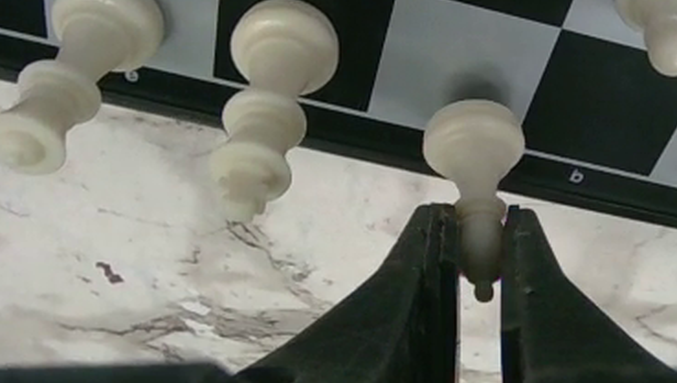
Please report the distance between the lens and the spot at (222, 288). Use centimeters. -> 24.8
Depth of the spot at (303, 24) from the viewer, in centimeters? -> 14.6
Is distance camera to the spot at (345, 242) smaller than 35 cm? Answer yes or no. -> yes
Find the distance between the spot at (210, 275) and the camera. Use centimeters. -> 24.4
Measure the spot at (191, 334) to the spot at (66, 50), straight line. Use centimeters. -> 13.9
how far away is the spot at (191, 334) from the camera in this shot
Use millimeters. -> 268
